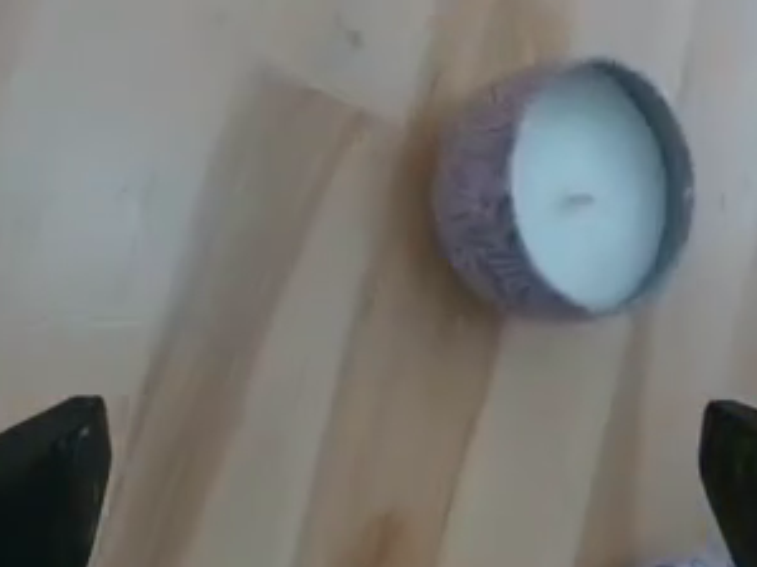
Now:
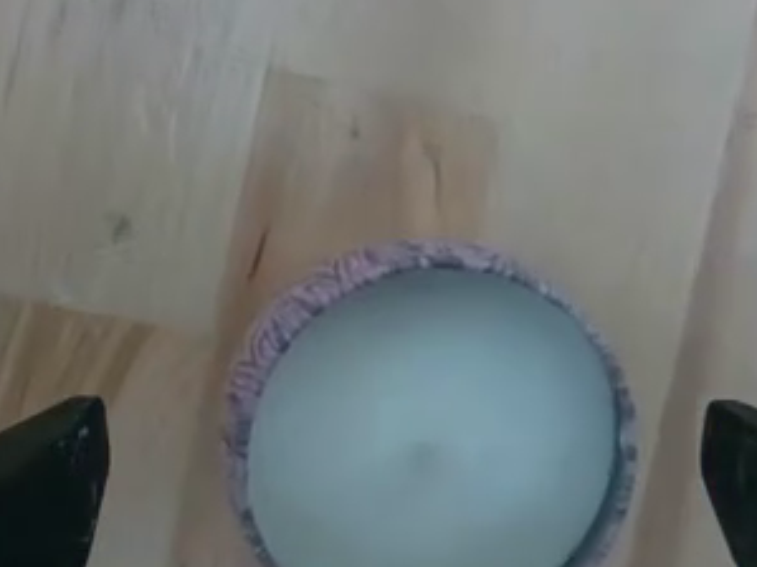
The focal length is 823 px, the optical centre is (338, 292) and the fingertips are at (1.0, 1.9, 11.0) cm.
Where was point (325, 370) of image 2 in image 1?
[538, 136]
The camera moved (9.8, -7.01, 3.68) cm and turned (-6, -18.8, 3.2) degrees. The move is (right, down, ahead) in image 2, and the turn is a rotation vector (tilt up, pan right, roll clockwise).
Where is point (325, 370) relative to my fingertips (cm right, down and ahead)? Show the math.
In image 1: (538, 136)
Lens distortion: small
Corrected for the turn = (538, 136) rotated by (6, 18.8, -3.2) degrees = (859, -9)
Disparity in x = 859 - 325 = 534 px
Pixels from centre = 859 - 338 = 521 px
Depth = (focal length × move right - pixels from centre × move ahead) / disparity = (823 × 9.8 - 521 × 3.68) / 534 = (8065.4 - 1917.28) / 534 = 6148.12 / 534 = 11.5 cm
Right of the camera = (x - centre x) × depth / focal length = (325 - 338) × 11.5 / 823 = -0.2 cm
Down from the camera = (y - centre y) × depth / focal length = (370 - 292) × 11.5 / 823 = 1.1 cm
Offset = (right, down, depth) - fingertips = (-0.2, 1.1, 11.5) - (1.0, 1.9, 11.0) = (-1.2, -0.8, 0.5) cm
Is that point where the fingertips would close? maybe
